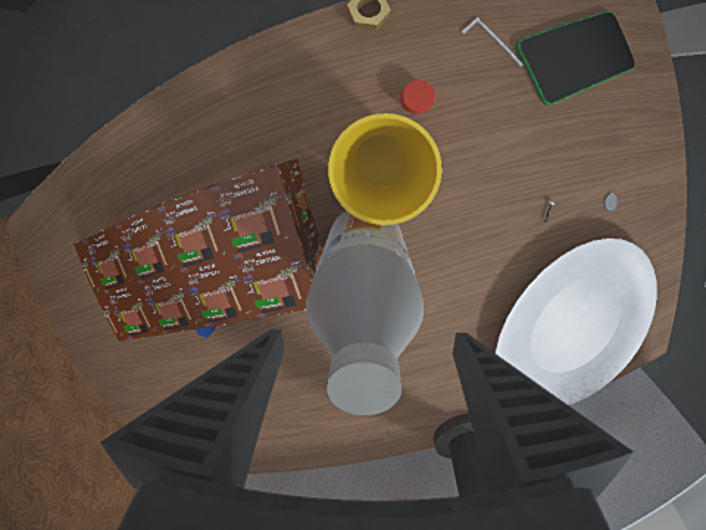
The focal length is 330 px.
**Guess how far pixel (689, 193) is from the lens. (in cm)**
105.8 cm

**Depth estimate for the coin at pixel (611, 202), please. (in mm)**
284 mm

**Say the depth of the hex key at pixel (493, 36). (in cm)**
23.1 cm

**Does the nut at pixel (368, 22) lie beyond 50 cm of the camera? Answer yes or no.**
no

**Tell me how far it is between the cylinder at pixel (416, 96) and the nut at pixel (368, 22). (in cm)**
7.8 cm

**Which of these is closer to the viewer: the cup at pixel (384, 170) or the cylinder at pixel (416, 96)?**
the cylinder

